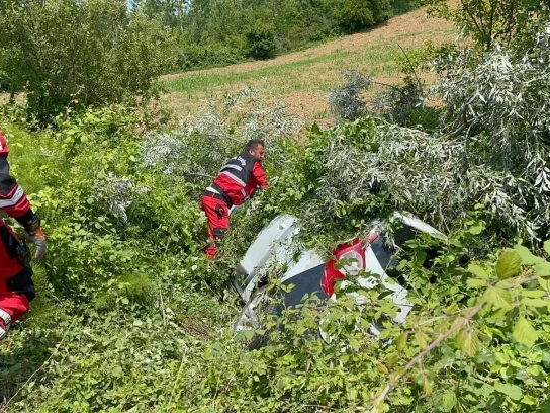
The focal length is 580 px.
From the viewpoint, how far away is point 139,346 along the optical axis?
13.1 ft

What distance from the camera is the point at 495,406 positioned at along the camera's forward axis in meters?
2.17

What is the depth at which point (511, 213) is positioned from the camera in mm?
4324

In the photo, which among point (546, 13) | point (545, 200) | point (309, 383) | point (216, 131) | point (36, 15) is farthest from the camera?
point (36, 15)

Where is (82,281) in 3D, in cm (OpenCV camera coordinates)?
(-151, 59, 456)

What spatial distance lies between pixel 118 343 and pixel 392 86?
15.0ft

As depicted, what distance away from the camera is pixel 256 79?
105 ft

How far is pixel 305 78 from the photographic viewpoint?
93.6ft

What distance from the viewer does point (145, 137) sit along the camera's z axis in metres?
8.97

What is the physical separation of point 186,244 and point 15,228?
163 centimetres

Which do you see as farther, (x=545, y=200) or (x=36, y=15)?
(x=36, y=15)

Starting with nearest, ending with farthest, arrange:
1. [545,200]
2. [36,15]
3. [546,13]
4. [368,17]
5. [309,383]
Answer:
[309,383] → [545,200] → [546,13] → [36,15] → [368,17]

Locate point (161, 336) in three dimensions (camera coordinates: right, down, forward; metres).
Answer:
(-0.82, 0.94, 4.19)

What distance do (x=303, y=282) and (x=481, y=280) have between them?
266 centimetres

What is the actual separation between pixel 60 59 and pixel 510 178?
8.56 m

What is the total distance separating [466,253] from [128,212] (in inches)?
119

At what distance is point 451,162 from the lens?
476cm

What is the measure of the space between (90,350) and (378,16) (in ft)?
166

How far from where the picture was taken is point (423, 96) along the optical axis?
19.7ft

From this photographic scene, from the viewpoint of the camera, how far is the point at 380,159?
4789mm

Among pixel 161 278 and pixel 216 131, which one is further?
pixel 216 131

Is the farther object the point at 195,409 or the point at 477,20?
the point at 477,20

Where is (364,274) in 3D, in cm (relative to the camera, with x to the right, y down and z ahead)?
(47, 36, 303)
